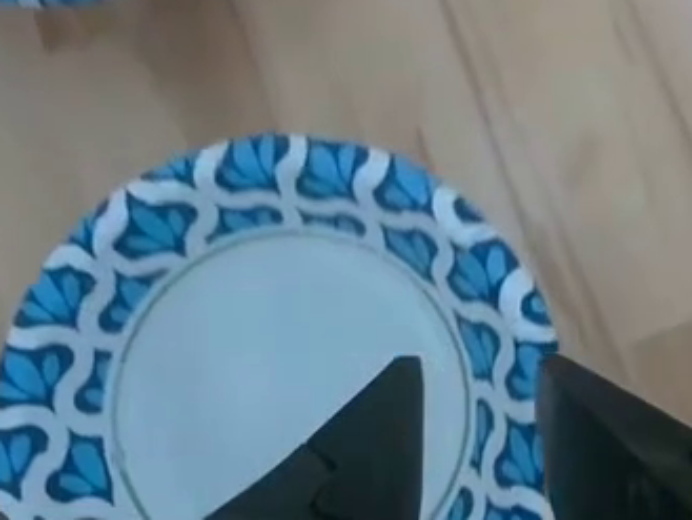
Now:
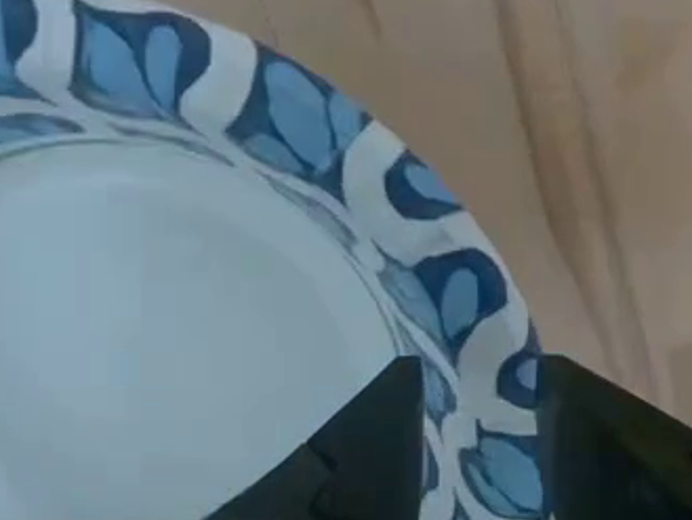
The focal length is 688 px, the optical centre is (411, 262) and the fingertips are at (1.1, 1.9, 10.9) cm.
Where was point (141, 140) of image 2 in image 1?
[311, 226]
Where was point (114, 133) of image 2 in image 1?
[298, 222]
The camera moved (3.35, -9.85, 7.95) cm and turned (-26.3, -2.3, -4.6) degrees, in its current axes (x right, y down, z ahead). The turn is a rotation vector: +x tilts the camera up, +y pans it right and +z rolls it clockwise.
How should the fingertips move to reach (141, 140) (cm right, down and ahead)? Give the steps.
Same point in image 1: (311, 226)
Lens distortion: small
With the camera's turn undone = (311, 226) rotated by (26.3, 2.3, 4.6) degrees = (345, -131)
Parallax in y = -131 − 140 = -271 px
Pixels from centre = -131 − 262 = -393 px
Depth = (focal length × move down − pixels from centre × move ahead) / parallax = (688 × (-9.85) − (-393) × 7.95) / (-271) = (-6776.8 − (-3124.35)) / (-271) = -3652.45 / (-271) = 13.5 cm
Right of the camera = (x − centre x) × depth / focal length = (141 − 411) × 13.5 / 688 = -5.3 cm
Down from the camera = (y − centre y) × depth / focal length = (140 − 262) × 13.5 / 688 = -2.4 cm
From the fingertips = (right, down, depth) − fingertips = (-5.3, -2.4, 13.5) − (1.1, 1.9, 10.9) = (-6.4, -4.3, 2.6) cm
Would closing now pinch that exact spot? no
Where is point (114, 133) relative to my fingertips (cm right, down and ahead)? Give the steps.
Same point in image 1: (298, 222)
Lens distortion: small
With the camera's turn undone = (298, 222) rotated by (26.3, 2.3, 4.6) degrees = (330, -137)
Parallax in y = -137 − 133 = -270 px
Pixels from centre = -137 − 262 = -399 px
Depth = (focal length × move down − pixels from centre × move ahead) / parallax = (688 × (-9.85) − (-399) × 7.95) / (-270) = (-6776.8 − (-3172.05)) / (-270) = -3604.75 / (-270) = 13.4 cm
Right of the camera = (x − centre x) × depth / focal length = (114 − 411) × 13.4 / 688 = -5.8 cm
Down from the camera = (y − centre y) × depth / focal length = (133 − 262) × 13.4 / 688 = -2.5 cm
From the fingertips = (right, down, depth) − fingertips = (-5.8, -2.5, 13.4) − (1.1, 1.9, 10.9) = (-6.9, -4.4, 2.5) cm
Would closing now pinch that exact spot? no
